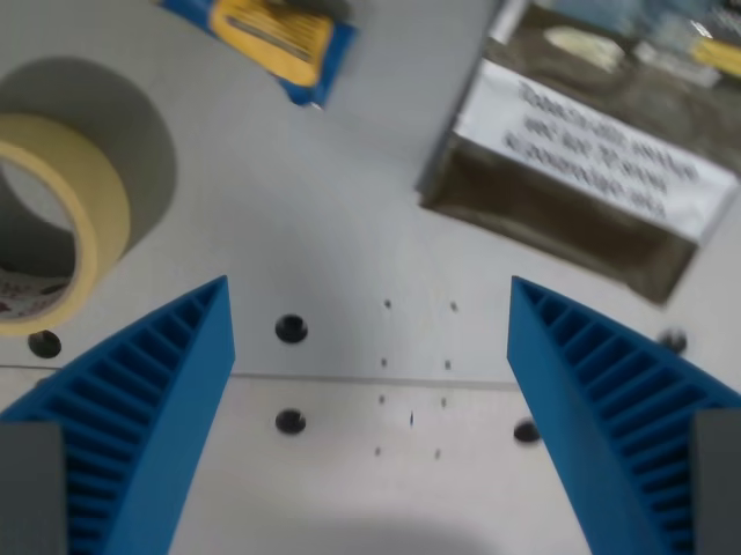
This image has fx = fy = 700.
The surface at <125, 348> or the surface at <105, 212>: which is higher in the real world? The surface at <125, 348>.
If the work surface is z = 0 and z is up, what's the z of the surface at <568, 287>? 0.0 cm.
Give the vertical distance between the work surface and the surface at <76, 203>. 4.9 cm.
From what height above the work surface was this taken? 34.2 cm.
